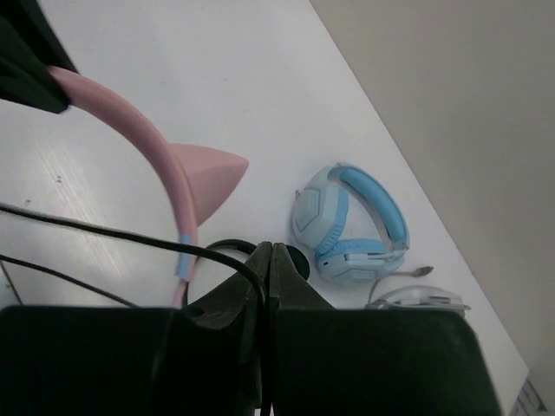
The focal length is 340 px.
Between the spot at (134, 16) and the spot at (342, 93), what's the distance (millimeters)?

407 millimeters

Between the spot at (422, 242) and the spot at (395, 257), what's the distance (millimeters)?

200 millimeters

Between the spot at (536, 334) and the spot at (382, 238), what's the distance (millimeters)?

381 millimeters

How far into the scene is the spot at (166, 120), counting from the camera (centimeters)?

50 centimeters

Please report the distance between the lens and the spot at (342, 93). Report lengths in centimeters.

71 centimeters

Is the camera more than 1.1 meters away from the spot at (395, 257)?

no

